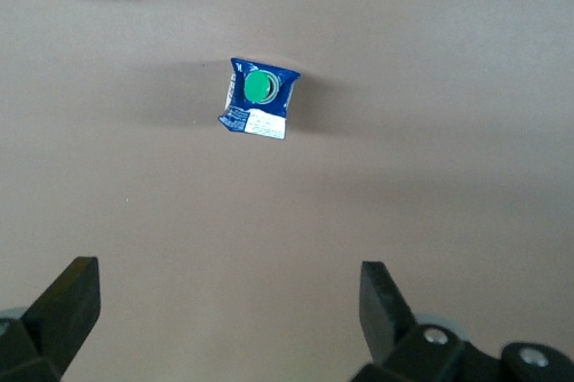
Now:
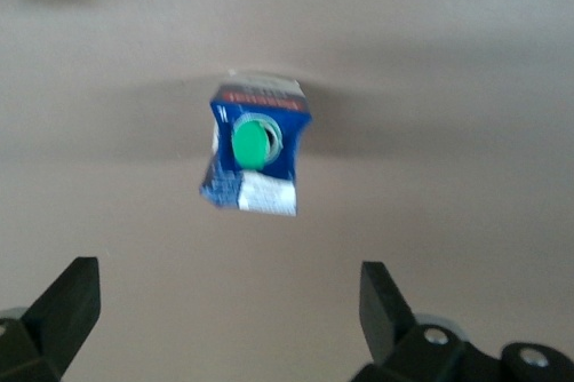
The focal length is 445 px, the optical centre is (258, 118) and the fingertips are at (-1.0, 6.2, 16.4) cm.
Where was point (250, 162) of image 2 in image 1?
[255, 99]
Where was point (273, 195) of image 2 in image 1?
[270, 125]
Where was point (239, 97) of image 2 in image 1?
[250, 59]
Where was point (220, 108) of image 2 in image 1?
[237, 64]
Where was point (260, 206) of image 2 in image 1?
[259, 131]
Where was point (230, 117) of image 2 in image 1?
[244, 69]
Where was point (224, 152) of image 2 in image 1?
[238, 92]
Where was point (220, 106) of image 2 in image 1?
[237, 63]
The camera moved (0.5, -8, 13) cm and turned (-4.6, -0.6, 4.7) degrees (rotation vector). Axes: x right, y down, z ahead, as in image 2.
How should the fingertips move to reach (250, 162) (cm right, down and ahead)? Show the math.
In image 1: (255, 99)
Lens distortion: small
With the camera's turn undone = (255, 99) rotated by (4.6, 0.6, -4.7) degrees = (257, 63)
Disparity in y = 63 - 162 = -99 px
Pixels from centre = 63 - 118 = -55 px
Depth = (focal length × move down - pixels from centre × move ahead) / disparity = (445 × (-8) - (-55) × 13) / (-99) = (-3560 - (-715)) / (-99) = -2845 / (-99) = 28.7 cm
Right of the camera = (x - centre x) × depth / focal length = (250 - 258) × 28.7 / 445 = -0.5 cm
Down from the camera = (y - centre y) × depth / focal length = (162 - 118) × 28.7 / 445 = 2.8 cm
Offset = (right, down, depth) - fingertips = (-0.5, 2.8, 28.7) - (-1.0, 6.2, 16.4) = (0.5, -3.4, 12.3) cm
If I closed now, would that point be between the fingertips? no
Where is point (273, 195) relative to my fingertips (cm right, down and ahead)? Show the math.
In image 1: (270, 125)
Lens distortion: small
With the camera's turn undone = (270, 125) rotated by (4.6, 0.6, -4.7) degrees = (274, 88)
Disparity in y = 88 - 195 = -107 px
Pixels from centre = 88 - 118 = -30 px
Depth = (focal length × move down - pixels from centre × move ahead) / disparity = (445 × (-8) - (-30) × 13) / (-107) = (-3560 - (-390)) / (-107) = -3170 / (-107) = 29.6 cm
Right of the camera = (x - centre x) × depth / focal length = (273 - 258) × 29.6 / 445 = 1.0 cm
Down from the camera = (y - centre y) × depth / focal length = (195 - 118) × 29.6 / 445 = 5.1 cm
Offset = (right, down, depth) - fingertips = (1.0, 5.1, 29.6) - (-1.0, 6.2, 16.4) = (2.0, -1.1, 13.2) cm
If I closed now, would that point be between the fingertips? no
